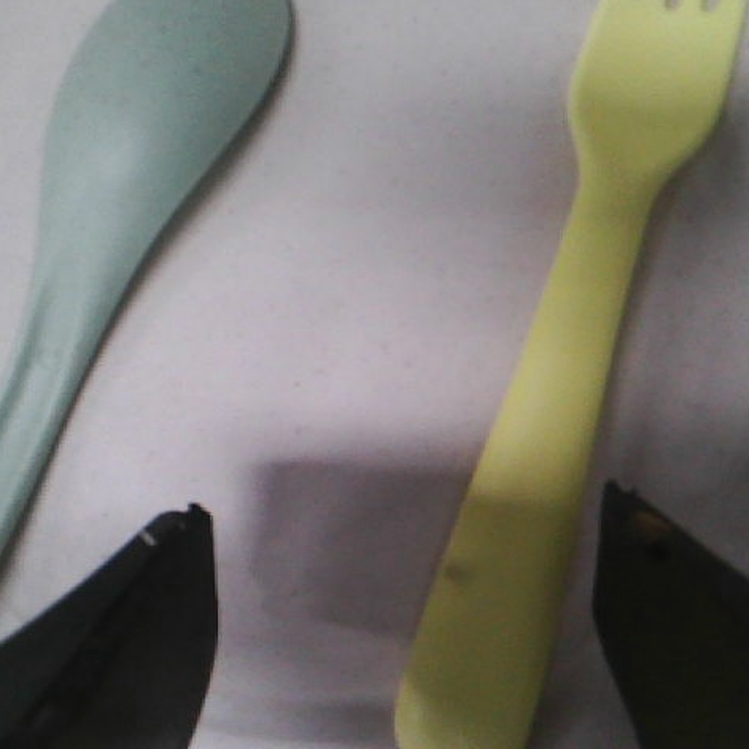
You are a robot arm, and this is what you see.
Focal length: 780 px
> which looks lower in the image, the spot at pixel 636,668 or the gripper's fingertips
The spot at pixel 636,668.
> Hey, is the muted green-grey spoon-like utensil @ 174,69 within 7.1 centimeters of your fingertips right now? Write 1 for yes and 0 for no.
0
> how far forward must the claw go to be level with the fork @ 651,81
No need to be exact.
Approximately 4 centimeters.
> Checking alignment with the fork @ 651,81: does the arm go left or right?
Right.
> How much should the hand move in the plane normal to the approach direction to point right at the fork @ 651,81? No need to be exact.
Right: 4 centimeters, up: 7 centimeters.
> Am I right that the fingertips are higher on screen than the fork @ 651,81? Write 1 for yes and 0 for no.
0.
